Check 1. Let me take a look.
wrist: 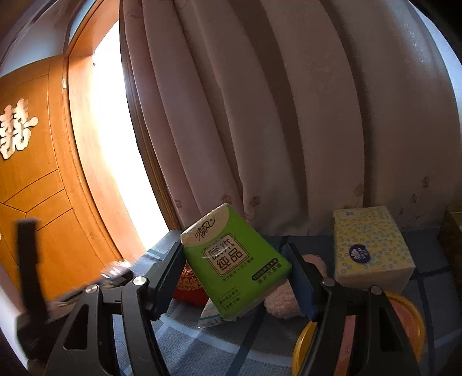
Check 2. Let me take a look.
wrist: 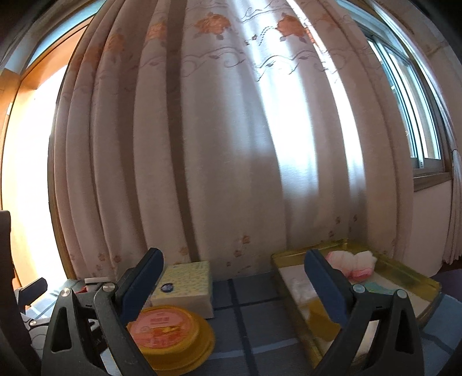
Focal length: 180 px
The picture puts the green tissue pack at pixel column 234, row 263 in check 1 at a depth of 0.096 meters.
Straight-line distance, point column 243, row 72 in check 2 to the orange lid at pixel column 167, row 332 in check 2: 0.462 meters.
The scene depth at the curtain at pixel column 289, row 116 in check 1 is 0.207 meters.
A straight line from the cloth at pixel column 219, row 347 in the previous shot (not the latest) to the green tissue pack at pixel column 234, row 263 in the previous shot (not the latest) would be 0.125 meters long.
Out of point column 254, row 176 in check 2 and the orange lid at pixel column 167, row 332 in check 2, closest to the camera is the orange lid at pixel column 167, row 332 in check 2.
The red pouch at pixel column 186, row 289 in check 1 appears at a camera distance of 0.200 meters.
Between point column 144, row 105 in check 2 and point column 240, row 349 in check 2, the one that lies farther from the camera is point column 144, row 105 in check 2.
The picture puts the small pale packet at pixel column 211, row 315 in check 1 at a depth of 0.160 meters.
